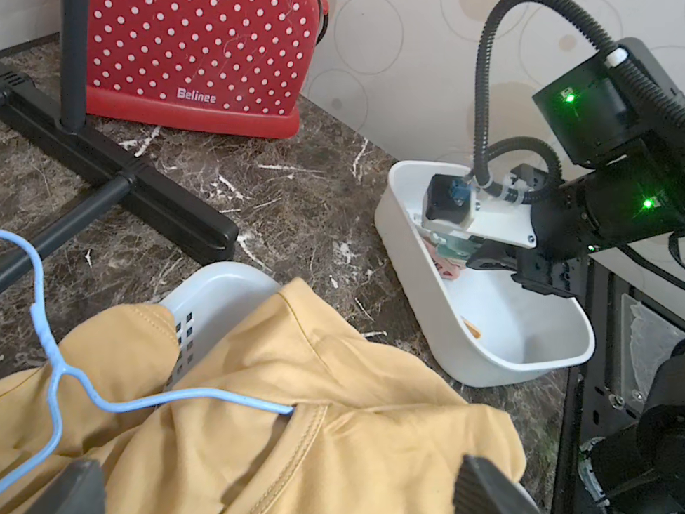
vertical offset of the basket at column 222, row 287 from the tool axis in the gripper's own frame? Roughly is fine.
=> down 10 cm
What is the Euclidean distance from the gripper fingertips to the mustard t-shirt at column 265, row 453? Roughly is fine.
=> 13 cm
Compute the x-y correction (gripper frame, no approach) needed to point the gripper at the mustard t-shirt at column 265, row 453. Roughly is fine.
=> left 1 cm / down 10 cm
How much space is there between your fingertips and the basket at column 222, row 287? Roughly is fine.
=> 23 cm
